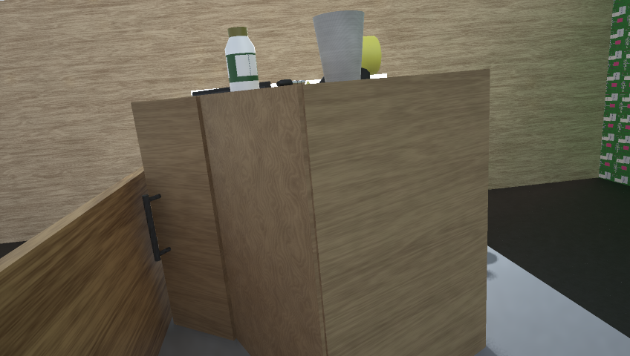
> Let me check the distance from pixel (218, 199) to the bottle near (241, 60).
around 23.2 cm
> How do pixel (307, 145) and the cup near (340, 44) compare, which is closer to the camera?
pixel (307, 145)
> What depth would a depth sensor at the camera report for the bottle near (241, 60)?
around 57.8 cm
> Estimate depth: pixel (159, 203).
around 71.4 cm
